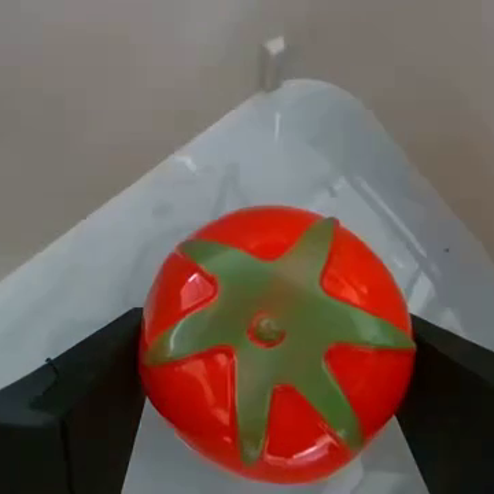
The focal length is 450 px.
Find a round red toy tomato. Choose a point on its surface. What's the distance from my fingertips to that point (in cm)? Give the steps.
Where the fingertips would meet: pixel (263, 326), depth ≈ 10.9 cm
Round red toy tomato: pixel (277, 345), depth ≈ 6.7 cm
Ahead = object depth − fingertip depth = 6.7 − 10.9 = -4.2 cm
Right of the fingertips ≈ -0.2 cm
Down from the fingertips ≈ -0.4 cm
Total distance = √(ahead² + right² + down²) = √((-4.2)² + (-0.2)² + (-0.4)²) = 4.2 cm
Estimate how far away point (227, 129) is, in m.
0.121
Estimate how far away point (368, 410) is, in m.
0.067
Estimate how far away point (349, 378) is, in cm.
6.6
